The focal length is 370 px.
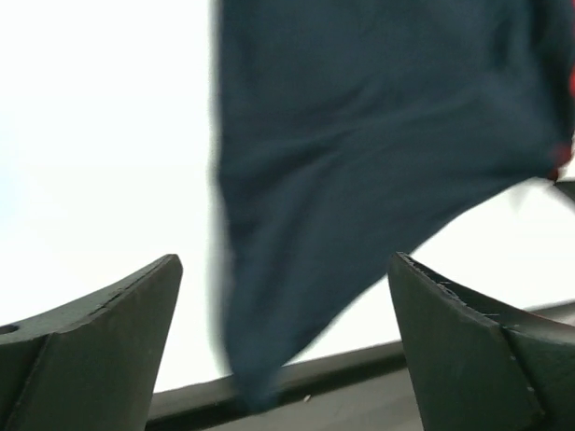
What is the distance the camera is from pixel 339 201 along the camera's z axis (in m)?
0.32

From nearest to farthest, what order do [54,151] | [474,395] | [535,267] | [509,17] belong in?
1. [474,395]
2. [54,151]
3. [509,17]
4. [535,267]

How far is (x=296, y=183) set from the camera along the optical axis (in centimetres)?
29.2

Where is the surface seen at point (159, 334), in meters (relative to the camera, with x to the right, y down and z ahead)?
(-0.043, 0.040, 0.122)

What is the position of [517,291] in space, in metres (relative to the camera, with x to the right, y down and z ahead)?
(0.311, 0.103, 0.489)

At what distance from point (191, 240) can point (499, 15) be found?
0.42m

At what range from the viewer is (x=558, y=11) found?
44.4 cm

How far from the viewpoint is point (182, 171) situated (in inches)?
9.96

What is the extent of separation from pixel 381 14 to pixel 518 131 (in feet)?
0.72

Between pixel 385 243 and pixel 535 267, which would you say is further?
pixel 535 267

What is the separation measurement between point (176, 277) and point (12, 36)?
0.570ft

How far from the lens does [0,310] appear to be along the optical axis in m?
0.21

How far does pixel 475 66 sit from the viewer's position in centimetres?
38.4

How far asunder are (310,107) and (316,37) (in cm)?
5.4

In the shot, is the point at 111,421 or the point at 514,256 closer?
the point at 111,421

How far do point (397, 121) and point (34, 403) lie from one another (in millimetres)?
337

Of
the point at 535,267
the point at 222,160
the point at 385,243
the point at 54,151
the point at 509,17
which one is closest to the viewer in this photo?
the point at 54,151

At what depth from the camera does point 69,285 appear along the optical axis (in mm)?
225

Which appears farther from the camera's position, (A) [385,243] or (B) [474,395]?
(A) [385,243]

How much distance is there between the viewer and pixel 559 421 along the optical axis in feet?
0.20

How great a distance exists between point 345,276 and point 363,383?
4.58 inches

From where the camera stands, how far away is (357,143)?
0.32 metres

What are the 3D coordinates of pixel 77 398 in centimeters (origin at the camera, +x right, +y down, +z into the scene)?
(-4.4, 3.9, 7.5)
